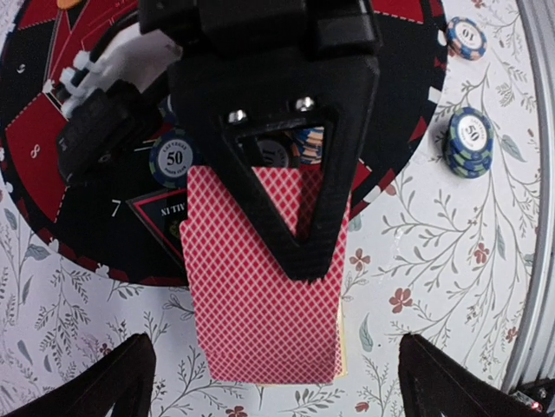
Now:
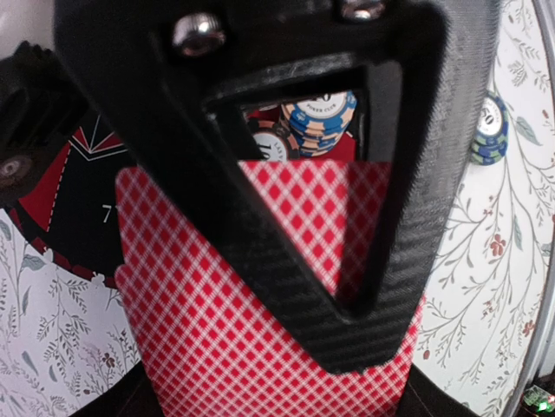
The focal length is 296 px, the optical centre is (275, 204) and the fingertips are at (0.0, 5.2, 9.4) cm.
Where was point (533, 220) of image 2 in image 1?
[516, 231]
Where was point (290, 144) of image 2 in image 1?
[292, 152]
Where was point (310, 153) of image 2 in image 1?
[309, 160]
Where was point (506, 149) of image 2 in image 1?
[491, 164]
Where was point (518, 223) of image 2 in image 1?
[501, 233]
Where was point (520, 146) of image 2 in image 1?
[505, 162]
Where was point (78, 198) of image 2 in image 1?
[88, 192]
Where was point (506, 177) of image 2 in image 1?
[490, 190]
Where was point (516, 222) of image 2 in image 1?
[499, 233]
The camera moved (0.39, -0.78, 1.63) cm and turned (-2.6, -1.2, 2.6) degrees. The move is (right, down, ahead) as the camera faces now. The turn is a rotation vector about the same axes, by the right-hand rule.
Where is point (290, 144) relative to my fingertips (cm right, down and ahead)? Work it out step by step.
Match in image 1: (292, 152)
Lens distortion: small
Without the rotation = (292, 152) rotated by (2.6, 1.2, -2.6) degrees = (296, 137)
Parallax in y = 137 - 144 = -7 px, too small to triangulate
Depth ≈ 15.8 cm
Right of the camera = (x - centre x) * depth / focal length = (290 - 275) * 15.8 / 296 = 0.8 cm
Down from the camera = (y - centre y) * depth / focal length = (144 - 204) * 15.8 / 296 = -3.2 cm
Offset = (right, down, depth) - fingertips = (0.8, -3.2, 15.8) - (0.0, 5.2, 9.4) = (0.8, -8.4, 6.4) cm
If I closed now, would that point be between the fingertips? no
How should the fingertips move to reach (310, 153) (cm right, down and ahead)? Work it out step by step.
Match in image 1: (309, 160)
Lens distortion: small
Without the rotation = (309, 160) rotated by (2.6, 1.2, -2.6) degrees = (313, 144)
Parallax in y = 144 - 153 = -9 px, too small to triangulate
Depth ≈ 17.5 cm
Right of the camera ≈ 2.2 cm
Down from the camera ≈ -3.1 cm
Offset = (right, down, depth) - fingertips = (2.2, -3.1, 17.5) - (0.0, 5.2, 9.4) = (2.2, -8.3, 8.1) cm
If I closed now, would that point be between the fingertips? no
